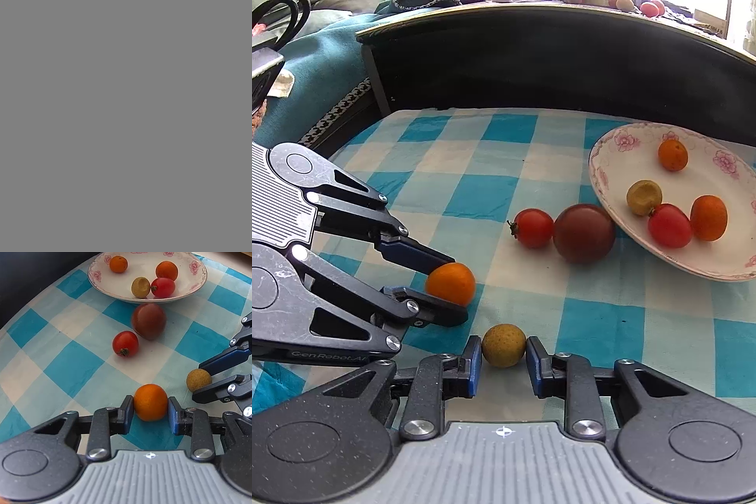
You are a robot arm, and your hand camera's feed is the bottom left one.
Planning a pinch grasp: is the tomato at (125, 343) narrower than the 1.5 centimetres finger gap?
No.
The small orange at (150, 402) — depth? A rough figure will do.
Roughly 14 centimetres.
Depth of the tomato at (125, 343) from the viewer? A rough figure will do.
Roughly 19 centimetres.
